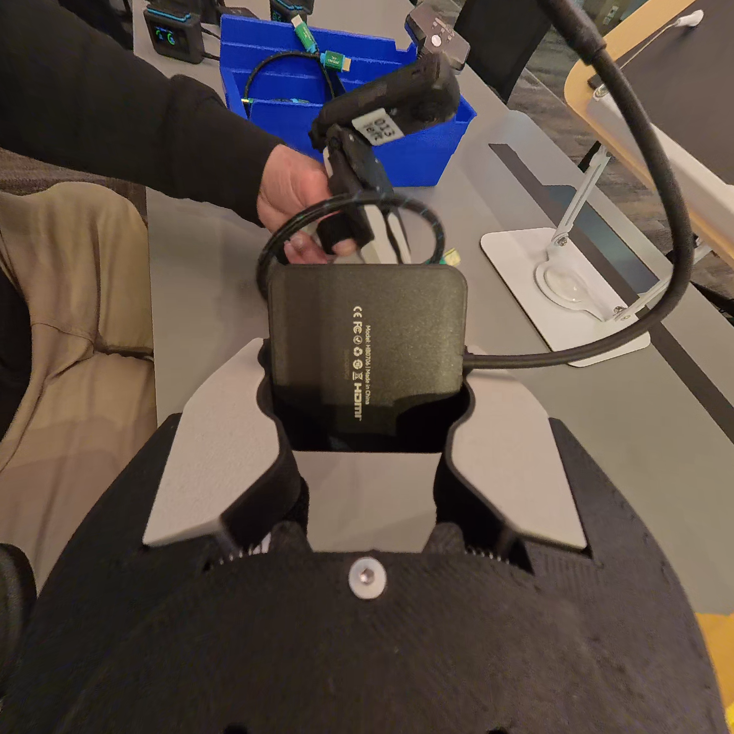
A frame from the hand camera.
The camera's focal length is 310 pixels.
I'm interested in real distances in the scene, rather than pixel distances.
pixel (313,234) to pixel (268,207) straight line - 0.049 m.
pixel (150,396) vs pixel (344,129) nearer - Pixel (344,129).
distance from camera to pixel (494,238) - 0.447 m.
